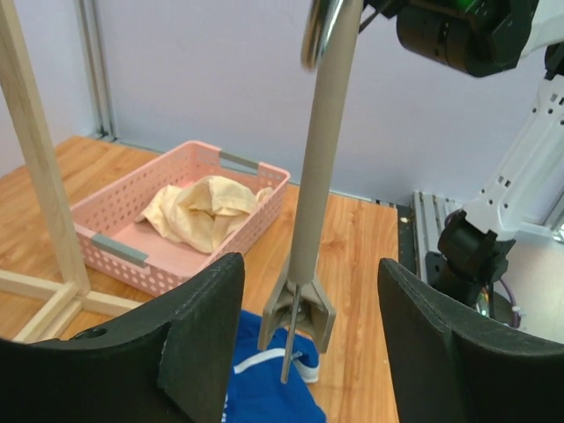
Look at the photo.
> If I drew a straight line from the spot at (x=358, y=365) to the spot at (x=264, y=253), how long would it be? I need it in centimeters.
That's roughly 23 cm.
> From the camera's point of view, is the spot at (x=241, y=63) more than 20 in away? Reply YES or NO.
YES.
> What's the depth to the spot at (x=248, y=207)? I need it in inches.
I'd say 23 in.
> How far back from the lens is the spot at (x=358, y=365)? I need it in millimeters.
Approximately 462 mm.
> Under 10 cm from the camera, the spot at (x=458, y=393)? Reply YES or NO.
YES.
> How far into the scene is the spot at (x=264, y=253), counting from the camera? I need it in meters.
Roughly 0.61 m from the viewpoint.
